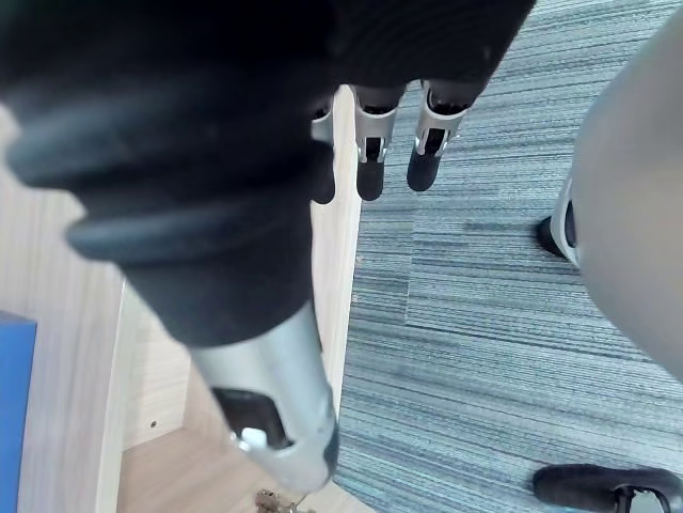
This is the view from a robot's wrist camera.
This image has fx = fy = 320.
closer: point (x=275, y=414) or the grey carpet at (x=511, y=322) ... point (x=275, y=414)
